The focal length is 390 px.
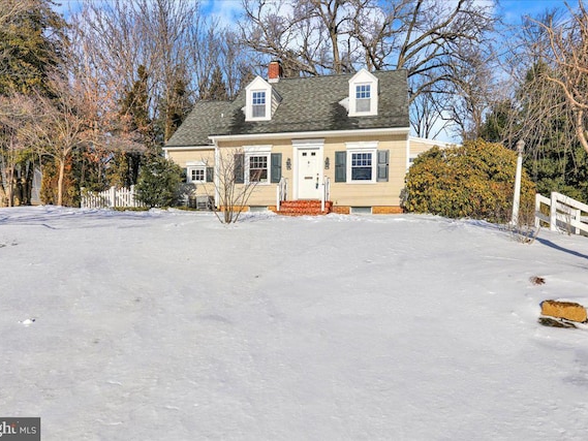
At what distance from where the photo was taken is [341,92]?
17.3m

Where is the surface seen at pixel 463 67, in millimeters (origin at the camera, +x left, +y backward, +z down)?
(-10289, -23220, -9279)

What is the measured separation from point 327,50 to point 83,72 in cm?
1561

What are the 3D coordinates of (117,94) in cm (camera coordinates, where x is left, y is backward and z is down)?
(998, -2194, -713)

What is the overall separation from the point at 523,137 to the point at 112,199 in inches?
644

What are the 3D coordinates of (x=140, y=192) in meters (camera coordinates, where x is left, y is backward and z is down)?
(6.61, -16.66, -1.20)

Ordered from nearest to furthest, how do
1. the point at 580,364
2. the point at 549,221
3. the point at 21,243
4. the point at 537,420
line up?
1. the point at 537,420
2. the point at 580,364
3. the point at 21,243
4. the point at 549,221

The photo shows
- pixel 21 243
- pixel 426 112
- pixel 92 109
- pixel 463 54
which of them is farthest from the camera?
pixel 426 112

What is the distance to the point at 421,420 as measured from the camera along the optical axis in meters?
2.67

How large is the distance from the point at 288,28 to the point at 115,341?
84.6ft

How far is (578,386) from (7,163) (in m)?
24.0

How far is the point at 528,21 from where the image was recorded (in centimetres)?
650

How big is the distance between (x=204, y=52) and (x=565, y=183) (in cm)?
2552

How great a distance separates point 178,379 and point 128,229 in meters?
6.66

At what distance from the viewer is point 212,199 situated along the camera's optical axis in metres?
17.0

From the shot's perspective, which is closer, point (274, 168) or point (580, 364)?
point (580, 364)

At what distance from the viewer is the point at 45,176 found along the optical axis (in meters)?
18.7

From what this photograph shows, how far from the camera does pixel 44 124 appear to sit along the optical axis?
1677cm

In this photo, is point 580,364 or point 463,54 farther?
point 463,54

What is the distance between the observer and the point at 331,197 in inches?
608

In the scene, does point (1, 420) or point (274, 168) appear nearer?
point (1, 420)

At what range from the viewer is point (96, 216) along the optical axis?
1175 centimetres

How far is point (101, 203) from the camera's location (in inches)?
700
